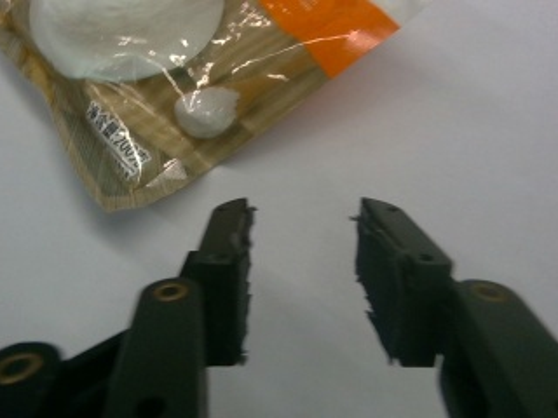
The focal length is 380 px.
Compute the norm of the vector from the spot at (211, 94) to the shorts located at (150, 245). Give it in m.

I don't see any shorts in this image.

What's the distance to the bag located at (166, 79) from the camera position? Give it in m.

approx. 0.16 metres

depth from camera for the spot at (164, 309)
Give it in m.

approx. 0.07 metres

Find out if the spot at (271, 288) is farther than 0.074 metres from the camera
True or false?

true

